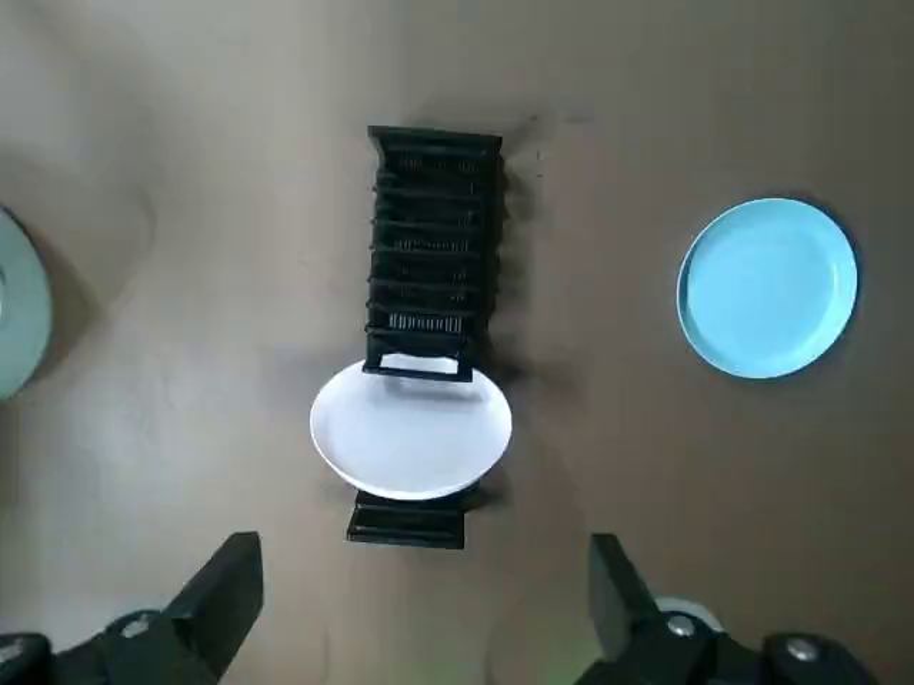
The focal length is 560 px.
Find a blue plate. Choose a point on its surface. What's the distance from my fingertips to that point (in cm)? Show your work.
Where the fingertips would meet: pixel (428, 538), depth ≈ 15.6 cm
Blue plate: pixel (766, 291), depth ≈ 57.7 cm
Forward = object depth − fingertip depth = 57.7 − 15.6 = 42.1 cm
Right of the fingertips ≈ 33.1 cm
Down from the fingertips ≈ -11.0 cm
Straight-line distance = √(forward² + right² + down²) = √(42.1² + 33.1² + (-11.0)²) = 54.7 cm
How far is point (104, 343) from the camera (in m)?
0.594
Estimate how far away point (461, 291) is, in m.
0.542
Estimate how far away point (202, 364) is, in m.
0.598
